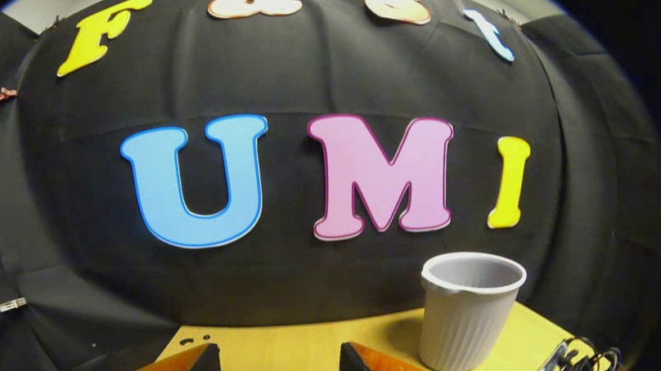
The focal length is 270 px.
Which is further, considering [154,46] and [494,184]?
[494,184]

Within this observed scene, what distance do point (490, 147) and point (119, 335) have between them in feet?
3.909

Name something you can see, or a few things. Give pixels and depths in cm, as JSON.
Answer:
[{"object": "garbage bin", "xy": [468, 310], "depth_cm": 37.3}]

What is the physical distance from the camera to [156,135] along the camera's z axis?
42.9 centimetres

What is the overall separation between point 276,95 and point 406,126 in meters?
0.269

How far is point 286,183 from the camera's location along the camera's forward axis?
19.66 inches

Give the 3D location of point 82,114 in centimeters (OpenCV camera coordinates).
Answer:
(-54.8, -23.1, 38.4)

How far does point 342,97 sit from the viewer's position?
0.498 meters

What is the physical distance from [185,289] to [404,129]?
2.086 feet

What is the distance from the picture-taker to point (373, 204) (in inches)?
21.08

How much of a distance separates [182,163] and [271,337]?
52.9 cm

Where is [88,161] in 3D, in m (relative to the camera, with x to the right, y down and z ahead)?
(-0.526, -0.095, 0.401)

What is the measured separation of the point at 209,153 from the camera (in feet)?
1.513

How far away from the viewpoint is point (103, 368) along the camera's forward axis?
37.2 centimetres

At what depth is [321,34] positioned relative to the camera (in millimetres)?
481

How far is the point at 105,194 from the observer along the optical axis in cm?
42.0
